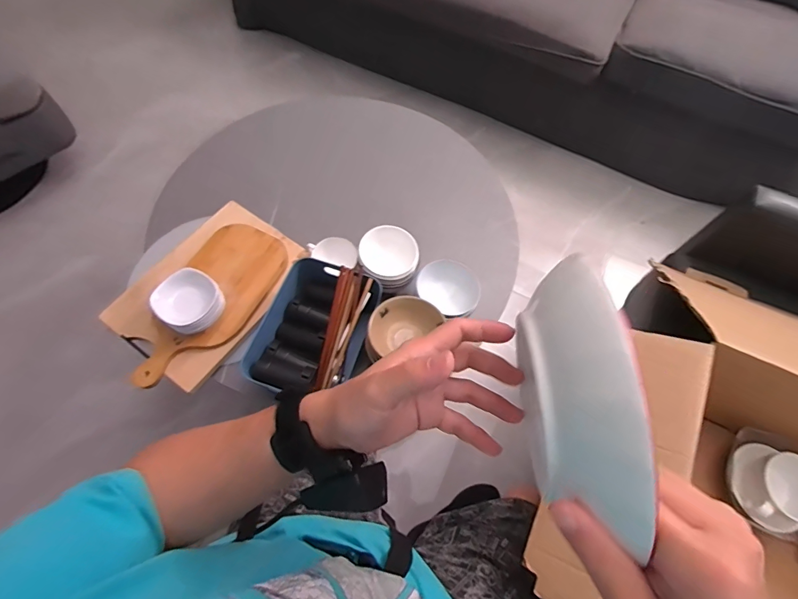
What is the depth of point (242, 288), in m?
0.76
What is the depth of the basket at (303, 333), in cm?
74.1
